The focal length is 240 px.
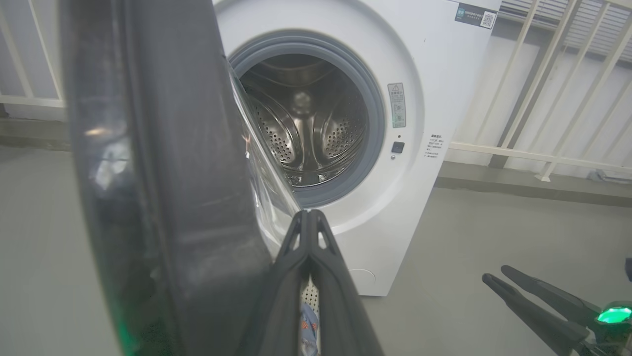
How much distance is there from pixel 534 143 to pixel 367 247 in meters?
1.348

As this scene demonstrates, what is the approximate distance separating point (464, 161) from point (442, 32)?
4.432ft

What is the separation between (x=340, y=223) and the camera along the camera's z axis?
0.547m

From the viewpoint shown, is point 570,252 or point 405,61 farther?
point 570,252

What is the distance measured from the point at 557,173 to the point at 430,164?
1.533 m

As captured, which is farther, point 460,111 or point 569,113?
point 569,113

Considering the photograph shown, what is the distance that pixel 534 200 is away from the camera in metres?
1.295

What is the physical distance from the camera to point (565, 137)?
1.238 m

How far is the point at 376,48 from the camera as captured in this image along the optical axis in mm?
382

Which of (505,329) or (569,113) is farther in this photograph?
(569,113)

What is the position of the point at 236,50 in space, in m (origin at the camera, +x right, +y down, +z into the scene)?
(-0.120, -0.190, 0.377)

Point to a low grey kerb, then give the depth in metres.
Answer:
[523, 191], 1.320 metres

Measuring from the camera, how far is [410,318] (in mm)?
638

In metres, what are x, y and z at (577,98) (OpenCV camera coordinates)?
(1.321, -0.377, 1.154)

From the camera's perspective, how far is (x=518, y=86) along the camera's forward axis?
1188mm

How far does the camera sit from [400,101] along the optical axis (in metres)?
0.426

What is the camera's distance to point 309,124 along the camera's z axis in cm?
74.8

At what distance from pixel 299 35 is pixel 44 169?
1304 mm
